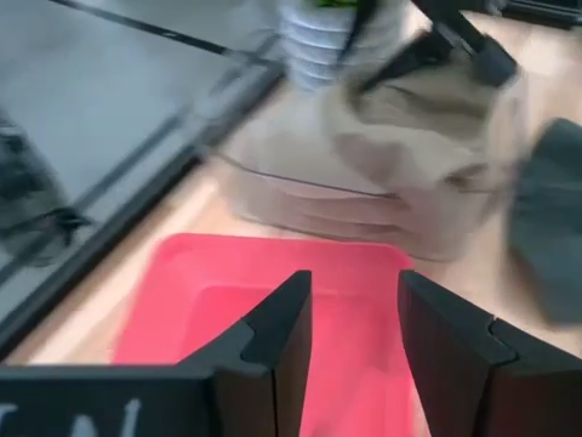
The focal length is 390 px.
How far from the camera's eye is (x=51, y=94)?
2.18 meters

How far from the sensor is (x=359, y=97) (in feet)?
1.04

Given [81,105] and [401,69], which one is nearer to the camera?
[401,69]

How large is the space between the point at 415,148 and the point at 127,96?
2146 millimetres

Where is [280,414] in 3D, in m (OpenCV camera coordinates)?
(-0.002, 0.033, 0.067)

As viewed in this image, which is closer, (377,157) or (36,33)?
(377,157)

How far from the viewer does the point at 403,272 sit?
10.2 cm

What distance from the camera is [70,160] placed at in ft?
6.07

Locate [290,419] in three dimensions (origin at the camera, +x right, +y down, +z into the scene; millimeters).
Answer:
(0, 39, 75)

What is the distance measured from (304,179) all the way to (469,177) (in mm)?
123

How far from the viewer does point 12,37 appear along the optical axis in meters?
2.58

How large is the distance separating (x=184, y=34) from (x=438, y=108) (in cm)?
247.6

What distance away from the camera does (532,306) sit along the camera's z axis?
0.972 ft

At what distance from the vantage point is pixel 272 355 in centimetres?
6.3

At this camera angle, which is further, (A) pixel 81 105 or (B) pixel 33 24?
(B) pixel 33 24

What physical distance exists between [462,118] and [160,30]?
2615 millimetres

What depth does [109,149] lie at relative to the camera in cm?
187.4

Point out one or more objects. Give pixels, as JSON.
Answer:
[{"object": "beige hat", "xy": [416, 134]}]
